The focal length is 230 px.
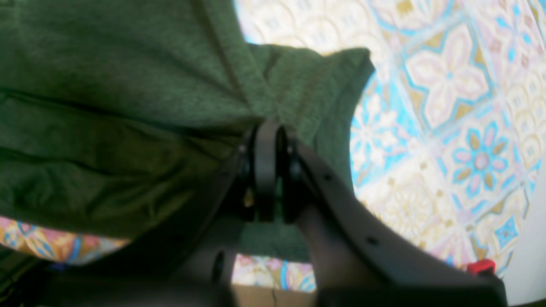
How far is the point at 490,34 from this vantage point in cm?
21.0

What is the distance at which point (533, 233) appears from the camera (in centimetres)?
25.2

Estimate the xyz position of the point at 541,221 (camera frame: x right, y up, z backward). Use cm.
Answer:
(29.5, -7.5, -25.1)

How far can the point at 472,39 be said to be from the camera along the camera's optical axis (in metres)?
0.208

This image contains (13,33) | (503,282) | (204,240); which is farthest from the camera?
(503,282)

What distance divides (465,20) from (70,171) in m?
0.332

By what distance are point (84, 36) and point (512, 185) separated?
0.386 meters

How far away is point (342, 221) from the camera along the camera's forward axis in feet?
0.205

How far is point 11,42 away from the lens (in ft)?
0.436

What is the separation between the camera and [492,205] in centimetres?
23.7

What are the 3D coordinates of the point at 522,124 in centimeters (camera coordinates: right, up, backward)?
(24.8, 2.9, -22.9)

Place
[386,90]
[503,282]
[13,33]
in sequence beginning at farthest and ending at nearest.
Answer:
[503,282]
[386,90]
[13,33]

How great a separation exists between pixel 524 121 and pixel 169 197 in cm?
33.3

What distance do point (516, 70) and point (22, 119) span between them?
400mm

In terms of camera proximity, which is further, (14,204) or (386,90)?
(386,90)

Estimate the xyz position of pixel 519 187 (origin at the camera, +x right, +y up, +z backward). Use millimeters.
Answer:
(256, -35, -240)

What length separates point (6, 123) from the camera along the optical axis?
0.462ft

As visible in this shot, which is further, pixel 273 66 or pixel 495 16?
pixel 495 16

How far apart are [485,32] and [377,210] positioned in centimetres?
19.0

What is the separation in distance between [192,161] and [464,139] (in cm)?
24.5

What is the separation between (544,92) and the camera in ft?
0.749

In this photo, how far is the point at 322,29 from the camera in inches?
7.38

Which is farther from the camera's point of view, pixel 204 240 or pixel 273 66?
pixel 273 66
